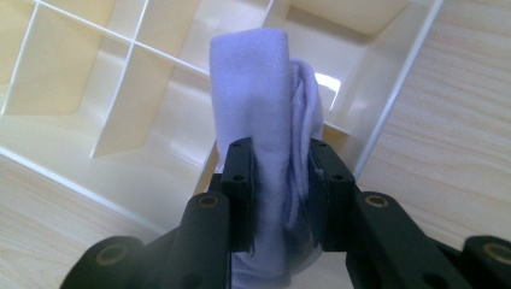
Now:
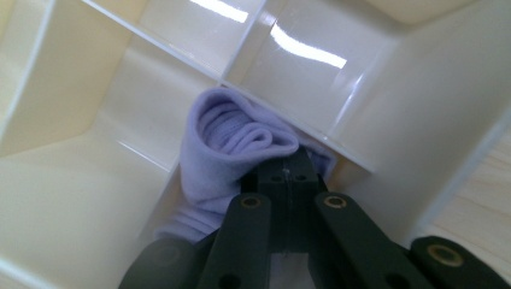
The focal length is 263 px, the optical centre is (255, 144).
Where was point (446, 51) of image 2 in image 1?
[386, 47]
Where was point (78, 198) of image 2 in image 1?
[144, 176]
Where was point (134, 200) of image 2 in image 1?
[180, 182]
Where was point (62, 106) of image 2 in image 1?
[129, 118]
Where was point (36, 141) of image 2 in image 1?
[114, 142]
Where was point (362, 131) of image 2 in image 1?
[345, 116]
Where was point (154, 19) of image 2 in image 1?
[187, 56]
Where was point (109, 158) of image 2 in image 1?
[159, 157]
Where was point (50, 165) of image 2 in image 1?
[122, 158]
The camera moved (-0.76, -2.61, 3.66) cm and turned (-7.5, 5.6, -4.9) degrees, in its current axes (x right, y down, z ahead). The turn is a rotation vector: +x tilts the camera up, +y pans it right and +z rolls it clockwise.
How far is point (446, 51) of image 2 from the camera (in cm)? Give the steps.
In image 1: (386, 47)
Lens distortion: small
Corrected for the turn = (386, 47) rotated by (7.5, -5.6, 4.9) degrees = (371, 22)
Parallax in x = 371 - 446 = -75 px
Pixels from centre = 371 - 255 = 116 px
Depth = (focal length * move right - pixels from centre * move ahead) / parallax = (263 * (-0.76) - 116 * 3.66) / (-75) = (-199.88 - 424.56) / (-75) = -624.44 / (-75) = 8.3 cm
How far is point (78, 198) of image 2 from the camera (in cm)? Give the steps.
In image 1: (144, 176)
Lens distortion: small
Corrected for the turn = (144, 176) rotated by (7.5, -5.6, 4.9) degrees = (112, 131)
Parallax in y = 131 - 198 = -67 px
Pixels from centre = 131 - 144 = -13 px
Depth = (focal length * move down - pixels from centre * move ahead) / parallax = (263 * (-2.61) - (-13) * 3.66) / (-67) = (-686.43 - (-47.58)) / (-67) = -638.85 / (-67) = 9.5 cm
